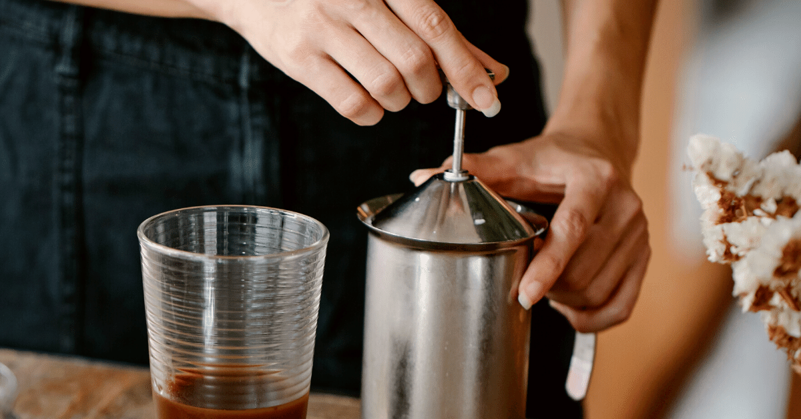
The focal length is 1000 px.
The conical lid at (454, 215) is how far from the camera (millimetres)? 482 millimetres.
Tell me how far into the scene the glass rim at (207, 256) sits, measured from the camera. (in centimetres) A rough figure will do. 44 centimetres.
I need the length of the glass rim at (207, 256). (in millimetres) 87 millimetres.
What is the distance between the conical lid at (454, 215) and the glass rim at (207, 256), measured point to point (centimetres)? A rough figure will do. 12 centimetres.
